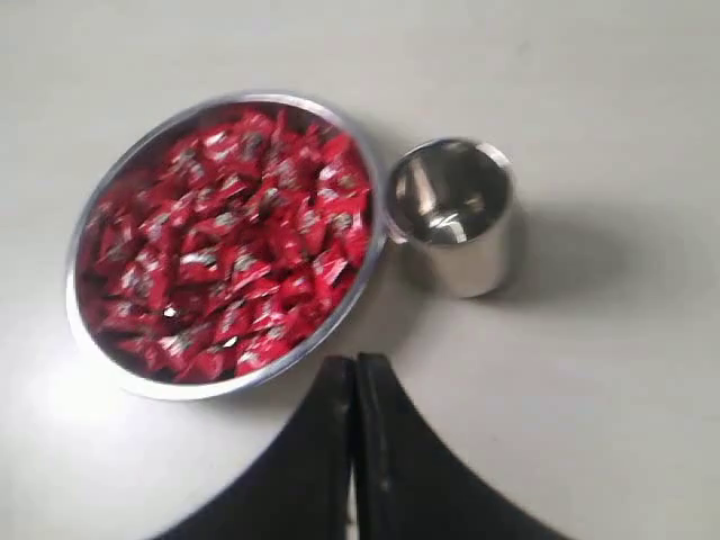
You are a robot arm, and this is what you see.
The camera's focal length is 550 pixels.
### Tell me the sideways offset of the steel bowl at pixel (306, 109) relative to the end effector. Tell me briefly.
It comes to 3.3 centimetres to the left.

### Tell me the sideways offset of the small steel cup at pixel (451, 207) relative to the end effector. Tell me briefly.
It comes to 5.7 centimetres to the right.

### fingertips to the steel bowl, forward component along the tool axis only? Tell me briefly.
Roughly 30.3 centimetres ahead of the tips.

### distance camera the small steel cup at pixel (451, 207)
Tell me briefly.
About 32.2 centimetres from the camera.

